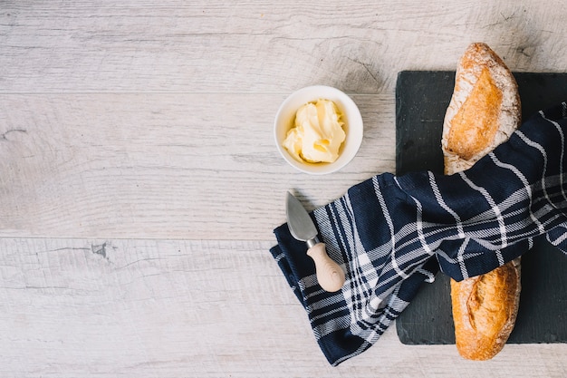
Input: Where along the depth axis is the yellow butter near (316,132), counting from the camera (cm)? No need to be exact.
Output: 101 centimetres
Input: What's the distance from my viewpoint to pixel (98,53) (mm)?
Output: 1101 millimetres
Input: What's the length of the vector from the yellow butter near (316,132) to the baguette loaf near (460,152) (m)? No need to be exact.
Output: 0.19 metres
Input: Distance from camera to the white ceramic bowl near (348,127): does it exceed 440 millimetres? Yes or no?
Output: yes
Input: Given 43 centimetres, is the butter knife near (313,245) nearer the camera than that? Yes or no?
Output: no
